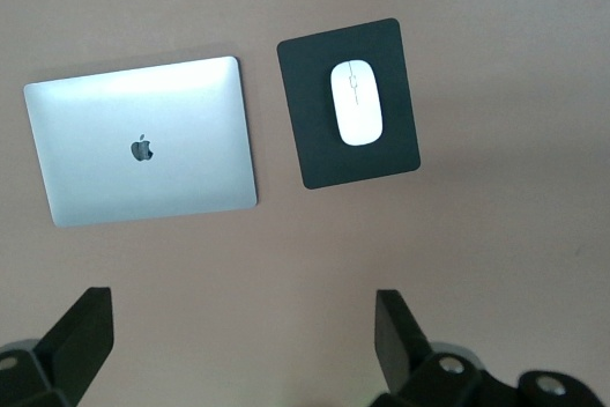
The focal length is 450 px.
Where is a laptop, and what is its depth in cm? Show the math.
Pixel: (143, 143)
Edges: (39, 159), (246, 131)
Size in pixels = sqrt((246 - 39)^2 + (159 - 131)^2) = 209 px
Actual size ≈ 30.5 cm
Distance = focal length * actual size / size in pixels = 450 * 30.5 / 209 = 65.7 cm
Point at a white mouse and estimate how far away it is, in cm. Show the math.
Pixel: (354, 80)
Edges: (349, 60), (364, 143)
Size in pixels = sqrt((364 - 349)^2 + (143 - 60)^2) = 84 px
Actual size ≈ 11.1 cm
Distance = focal length * actual size / size in pixels = 450 * 11.1 / 84 = 59.5 cm
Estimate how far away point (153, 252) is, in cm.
66.7
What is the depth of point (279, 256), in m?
0.657
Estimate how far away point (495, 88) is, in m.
0.598
